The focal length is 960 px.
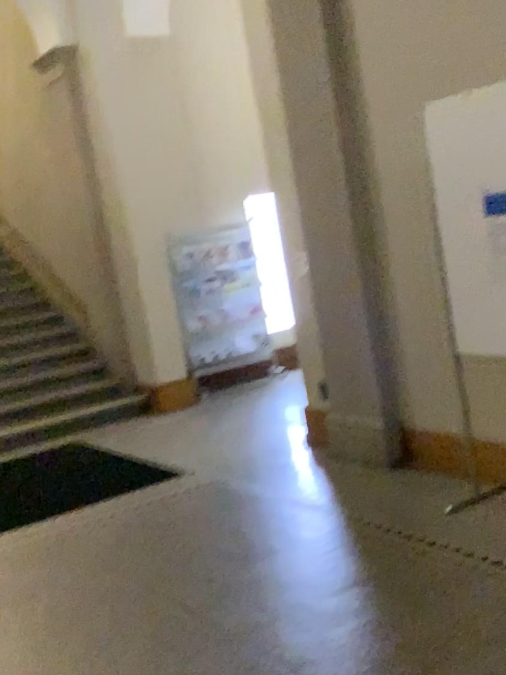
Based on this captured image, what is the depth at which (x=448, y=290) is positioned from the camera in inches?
182

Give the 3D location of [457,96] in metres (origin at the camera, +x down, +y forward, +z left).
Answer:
(-1.12, 4.37, -0.95)

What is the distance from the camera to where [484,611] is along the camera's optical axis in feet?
11.0

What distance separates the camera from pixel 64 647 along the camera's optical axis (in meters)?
3.69

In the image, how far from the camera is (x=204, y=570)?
4233 millimetres

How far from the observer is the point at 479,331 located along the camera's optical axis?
448 cm

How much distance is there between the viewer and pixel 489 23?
4.36 meters

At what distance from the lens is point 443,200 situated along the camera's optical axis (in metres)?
4.54

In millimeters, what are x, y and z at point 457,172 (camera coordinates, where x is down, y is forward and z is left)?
(-769, 4403, -954)

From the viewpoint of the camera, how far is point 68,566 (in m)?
4.58

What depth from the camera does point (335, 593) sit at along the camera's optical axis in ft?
12.3

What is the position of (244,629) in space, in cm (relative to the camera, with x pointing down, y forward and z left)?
(107, 357, 3)
